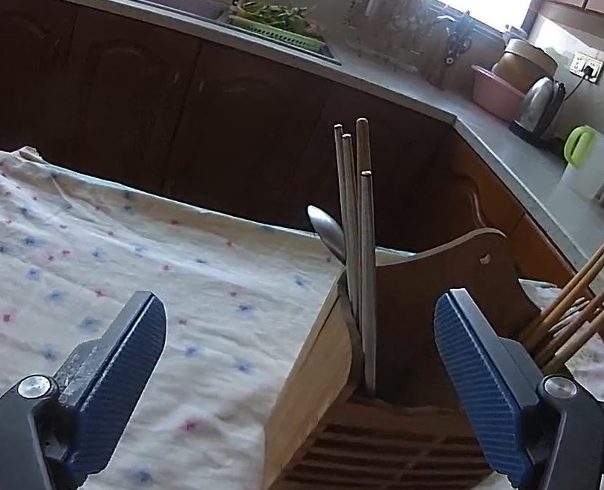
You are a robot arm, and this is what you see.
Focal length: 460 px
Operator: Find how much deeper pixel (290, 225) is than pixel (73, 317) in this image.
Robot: about 1.073 m
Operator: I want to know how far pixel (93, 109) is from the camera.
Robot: about 1.126 m
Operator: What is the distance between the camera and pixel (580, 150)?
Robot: about 0.967 m
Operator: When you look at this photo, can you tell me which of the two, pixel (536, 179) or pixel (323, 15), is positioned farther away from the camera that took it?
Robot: pixel (323, 15)
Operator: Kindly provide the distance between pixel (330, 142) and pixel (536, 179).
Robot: about 0.558 m
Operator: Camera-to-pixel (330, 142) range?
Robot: about 1.229 m
